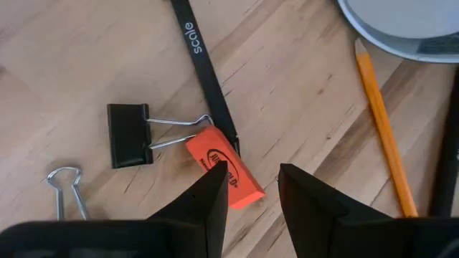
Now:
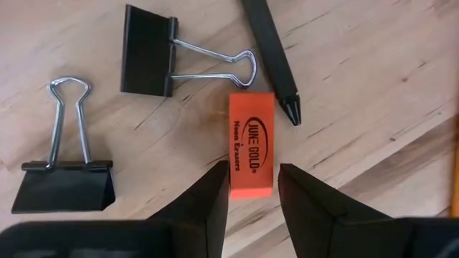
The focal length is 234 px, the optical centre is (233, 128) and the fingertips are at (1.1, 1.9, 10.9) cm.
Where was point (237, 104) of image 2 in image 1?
[195, 145]
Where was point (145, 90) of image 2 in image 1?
[129, 163]
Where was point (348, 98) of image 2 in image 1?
[284, 117]
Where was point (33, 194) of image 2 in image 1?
out of view
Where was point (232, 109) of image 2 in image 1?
[193, 150]
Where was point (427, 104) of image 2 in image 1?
[344, 104]
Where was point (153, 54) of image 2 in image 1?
[132, 135]
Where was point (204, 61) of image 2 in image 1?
[172, 129]
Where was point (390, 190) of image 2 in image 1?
[341, 178]
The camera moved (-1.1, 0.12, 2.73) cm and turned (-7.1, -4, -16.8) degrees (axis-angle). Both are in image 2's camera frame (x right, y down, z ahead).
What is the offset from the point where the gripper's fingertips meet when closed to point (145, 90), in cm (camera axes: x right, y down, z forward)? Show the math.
Same point in image 1: (129, 163)
Lens distortion: small, but the point shifts too little to triangulate reliably
Depth by eye ~ 9.1 cm
Right of the camera = (x - centre x) * depth / focal length = (145 - 233) * 9.1 / 234 = -3.4 cm
Down from the camera = (y - centre y) * depth / focal length = (90 - 128) * 9.1 / 234 = -1.5 cm
Offset = (right, down, depth) - fingertips = (-3.4, -1.5, 9.1) - (1.1, 1.9, 10.9) = (-4.5, -3.4, -1.8) cm
Would closing now pinch that exact spot? no
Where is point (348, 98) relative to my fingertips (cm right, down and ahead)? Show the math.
Same point in image 1: (284, 117)
Lens distortion: small
With the camera's turn undone = (284, 117) rotated by (7.1, 4, 16.8) degrees = (307, 106)
Disparity in x = 307 - 348 = -41 px
Pixels from centre = 307 - 233 = 74 px
Depth = (focal length * move right - pixels from centre * move ahead) / disparity = (234 * (-1.1) - 74 * 2.73) / (-41) = (-257.4 - 202.02) / (-41) = -459.42 / (-41) = 11.2 cm
Right of the camera = (x - centre x) * depth / focal length = (348 - 233) * 11.2 / 234 = 5.5 cm
Down from the camera = (y - centre y) * depth / focal length = (98 - 128) * 11.2 / 234 = -1.4 cm
Offset = (right, down, depth) - fingertips = (5.5, -1.4, 11.2) - (1.1, 1.9, 10.9) = (4.4, -3.3, 0.3) cm
Would closing now pinch that exact spot? no
